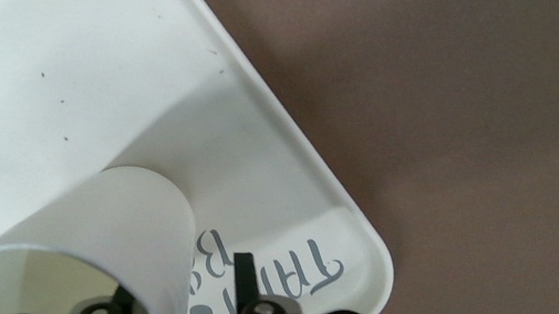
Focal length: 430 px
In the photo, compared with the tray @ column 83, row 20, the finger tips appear lower.
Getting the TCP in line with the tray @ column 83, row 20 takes 5 centimeters left and 10 centimeters up.
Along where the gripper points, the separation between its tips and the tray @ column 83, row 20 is 3 centimeters.
